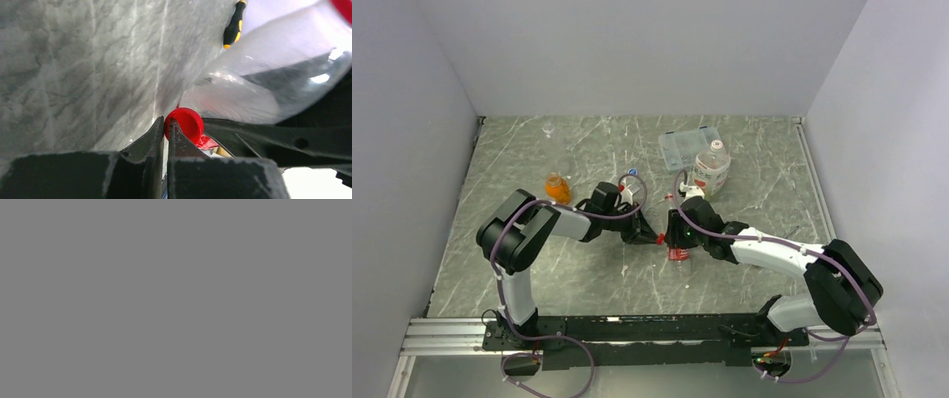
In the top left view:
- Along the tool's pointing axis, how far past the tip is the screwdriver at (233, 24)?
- About 25.9 cm
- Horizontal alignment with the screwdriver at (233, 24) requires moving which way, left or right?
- Right
